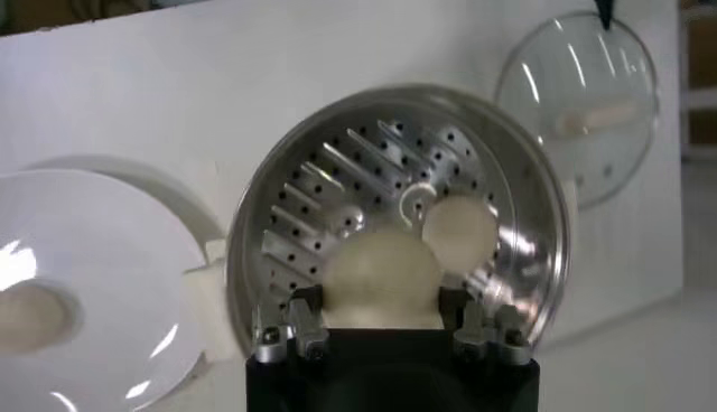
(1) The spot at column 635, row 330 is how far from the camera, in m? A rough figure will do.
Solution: 0.61 meters.
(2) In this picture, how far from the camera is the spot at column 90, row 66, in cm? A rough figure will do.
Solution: 41 centimeters.
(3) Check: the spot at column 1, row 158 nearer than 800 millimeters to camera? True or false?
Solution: True.
